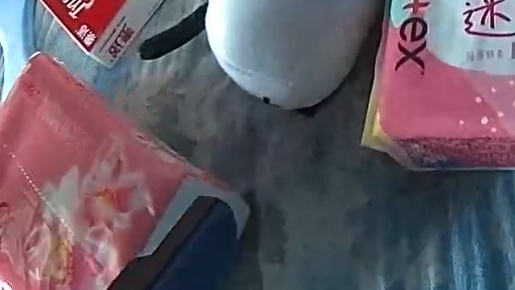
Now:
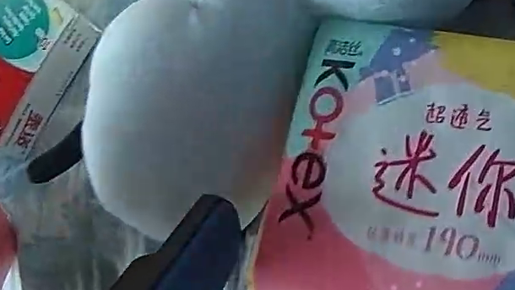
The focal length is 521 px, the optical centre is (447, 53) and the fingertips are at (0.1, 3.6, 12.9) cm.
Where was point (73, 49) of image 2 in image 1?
out of view
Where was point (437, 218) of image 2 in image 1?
[514, 36]
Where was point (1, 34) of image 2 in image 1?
out of view
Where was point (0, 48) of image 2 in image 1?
out of view
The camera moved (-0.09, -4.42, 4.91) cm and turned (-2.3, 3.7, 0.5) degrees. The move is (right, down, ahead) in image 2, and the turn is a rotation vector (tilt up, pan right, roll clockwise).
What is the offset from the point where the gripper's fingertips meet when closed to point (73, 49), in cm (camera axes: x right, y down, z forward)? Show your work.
Match in image 1: out of view, so can't triangulate
Depth by eye ≈ 17.4 cm
Right of the camera ≈ -15.4 cm
Down from the camera ≈ -0.2 cm
Offset = (right, down, depth) − fingertips = (-15.4, -0.2, 17.4) − (0.1, 3.6, 12.9) = (-15.5, -3.8, 4.5) cm
Between the fingers? no
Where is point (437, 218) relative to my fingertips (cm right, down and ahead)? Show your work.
Match in image 1: (514, 36)
Lens distortion: small
With the camera's turn undone = (514, 36) rotated by (2.3, -3.7, -0.5) degrees = (480, 15)
Disparity in y = 15 − 218 = -203 px
Pixels from centre = 15 − 53 = -38 px
Depth = (focal length × move down − pixels from centre × move ahead) / disparity = (521 × (-4.42) − (-38) × 4.91) / (-203) = (-2302.82 − (-186.58)) / (-203) = -2116.24 / (-203) = 10.4 cm
Right of the camera = (x − centre x) × depth / focal length = (437 − 447) × 10.4 / 521 = -0.2 cm
Down from the camera = (y − centre y) × depth / focal length = (218 − 53) × 10.4 / 521 = 3.3 cm
Offset = (right, down, depth) − fingertips = (-0.2, 3.3, 10.4) − (0.1, 3.6, 12.9) = (-0.3, -0.3, -2.5) cm
Between the fingers? yes
